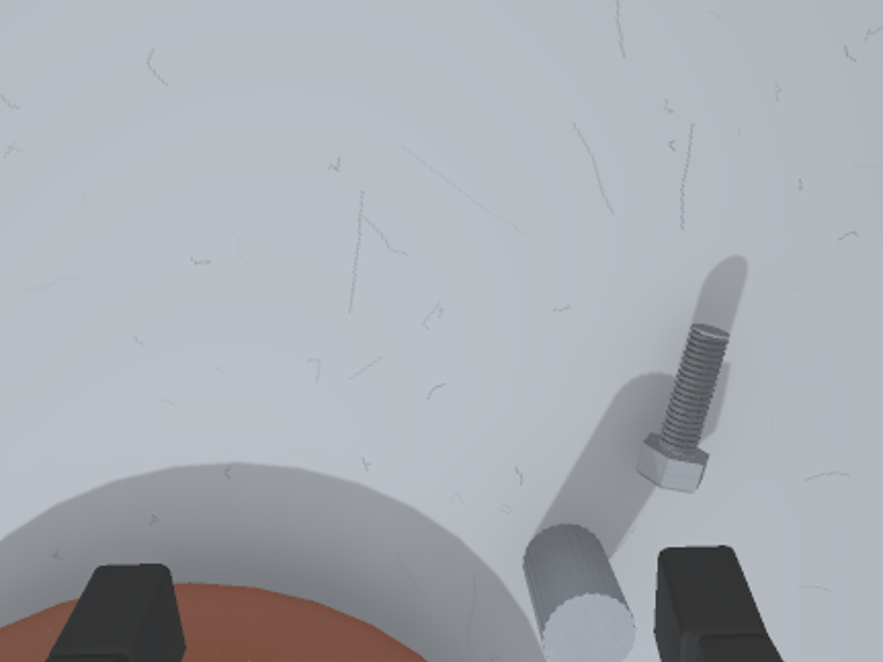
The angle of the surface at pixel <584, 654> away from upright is 90°.
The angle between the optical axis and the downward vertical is 18°.
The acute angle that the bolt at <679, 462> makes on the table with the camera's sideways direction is 77°.
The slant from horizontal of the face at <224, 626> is 19°.
